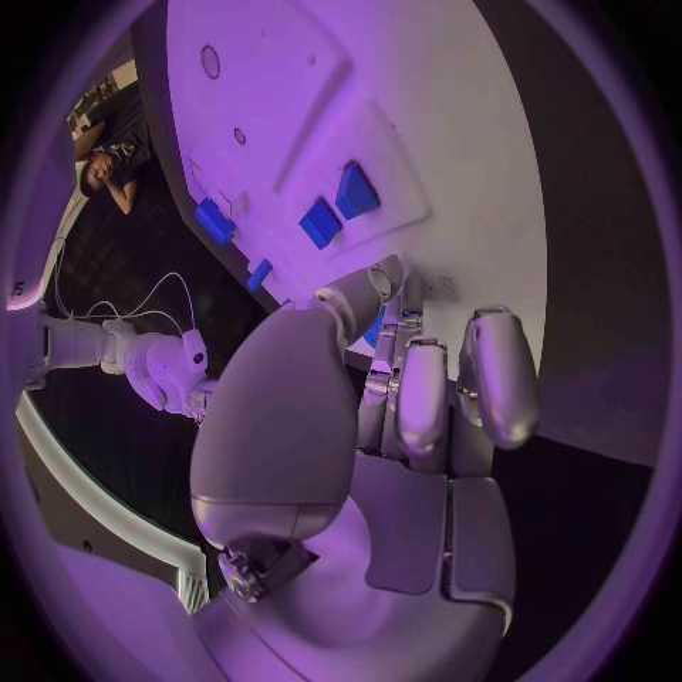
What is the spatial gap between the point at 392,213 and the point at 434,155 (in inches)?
1.28

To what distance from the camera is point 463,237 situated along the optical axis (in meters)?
0.084

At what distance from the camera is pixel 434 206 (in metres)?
0.082

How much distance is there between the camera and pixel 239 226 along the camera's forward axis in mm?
235

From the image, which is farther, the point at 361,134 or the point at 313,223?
the point at 313,223

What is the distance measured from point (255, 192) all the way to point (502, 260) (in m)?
0.202

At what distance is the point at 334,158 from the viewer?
0.273 ft

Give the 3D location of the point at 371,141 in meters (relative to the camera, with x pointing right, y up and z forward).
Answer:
(0.012, 0.072, 0.068)

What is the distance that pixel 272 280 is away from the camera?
29.0 centimetres

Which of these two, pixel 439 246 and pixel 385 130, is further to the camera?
pixel 439 246

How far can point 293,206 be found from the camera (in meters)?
0.132

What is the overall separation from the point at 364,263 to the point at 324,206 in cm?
5.1

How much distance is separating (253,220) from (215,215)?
0.077 meters

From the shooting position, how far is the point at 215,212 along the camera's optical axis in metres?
0.213

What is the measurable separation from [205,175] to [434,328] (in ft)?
0.831

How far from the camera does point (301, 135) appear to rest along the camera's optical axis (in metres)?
0.084

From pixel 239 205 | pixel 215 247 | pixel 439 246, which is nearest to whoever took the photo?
pixel 439 246

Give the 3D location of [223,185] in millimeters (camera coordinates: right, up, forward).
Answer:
(-117, 122, 143)

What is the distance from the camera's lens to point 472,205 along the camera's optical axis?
6.9cm

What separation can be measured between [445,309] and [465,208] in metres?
0.067

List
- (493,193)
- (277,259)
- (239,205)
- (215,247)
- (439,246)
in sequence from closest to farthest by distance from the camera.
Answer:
1. (493,193)
2. (439,246)
3. (239,205)
4. (277,259)
5. (215,247)

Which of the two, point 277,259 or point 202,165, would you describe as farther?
point 277,259

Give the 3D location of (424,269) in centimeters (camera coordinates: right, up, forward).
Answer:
(5.2, 3.8, 11.6)
